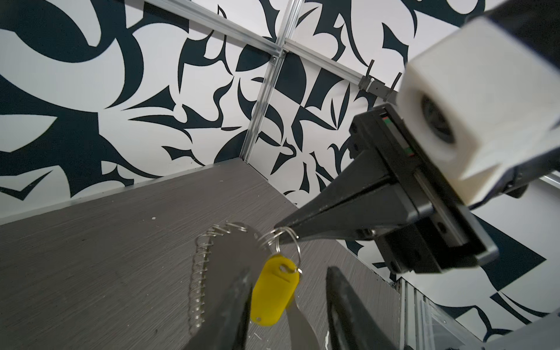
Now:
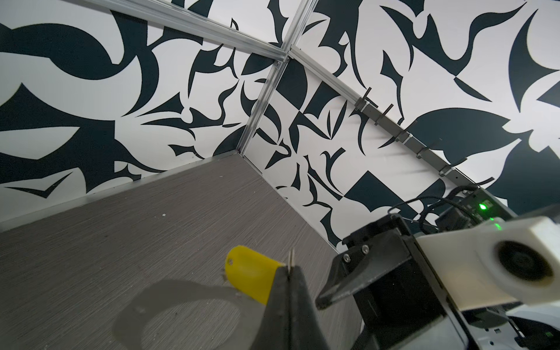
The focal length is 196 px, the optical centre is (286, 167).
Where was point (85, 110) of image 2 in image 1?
[63, 98]
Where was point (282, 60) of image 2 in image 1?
[277, 55]
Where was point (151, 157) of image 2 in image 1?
[143, 158]
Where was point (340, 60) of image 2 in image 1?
[337, 44]
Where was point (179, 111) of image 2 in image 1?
[171, 108]
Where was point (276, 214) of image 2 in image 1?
[283, 218]
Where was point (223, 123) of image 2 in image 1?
[222, 126]
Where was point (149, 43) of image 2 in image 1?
[128, 25]
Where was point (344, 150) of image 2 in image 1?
hidden
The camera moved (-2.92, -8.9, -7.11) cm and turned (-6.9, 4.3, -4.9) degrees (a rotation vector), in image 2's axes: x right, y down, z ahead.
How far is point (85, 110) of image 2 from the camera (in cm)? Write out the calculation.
Same point in image 1: (63, 98)
Lens distortion: small
Corrected for the turn = (63, 98) rotated by (6.9, -4.3, 4.9) degrees = (19, 38)
Shift in y = 38 - 110 = -72 px
Pixels from centre = 38 - 167 = -129 px
Depth = (focal length * move down - pixels from centre * move ahead) / shift = (196 * (-8.9) - (-129) * (-7.11)) / (-72) = (-1744.4 - 917.19) / (-72) = -2661.59 / (-72) = 37.0 cm
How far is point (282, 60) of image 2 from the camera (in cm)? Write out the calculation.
Same point in image 1: (277, 55)
Lens distortion: small, but non-square pixels can throw off triangulation
Depth ~ 69.6 cm
